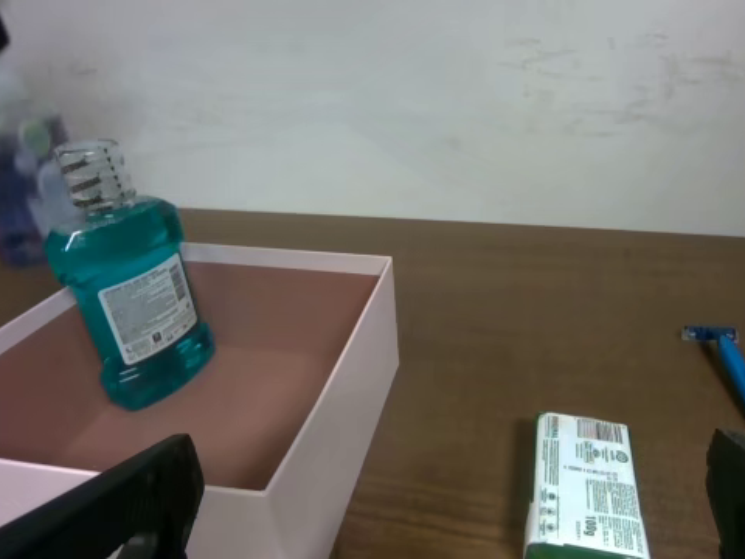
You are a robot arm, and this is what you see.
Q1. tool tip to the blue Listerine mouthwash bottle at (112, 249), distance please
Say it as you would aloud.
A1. Twelve inches

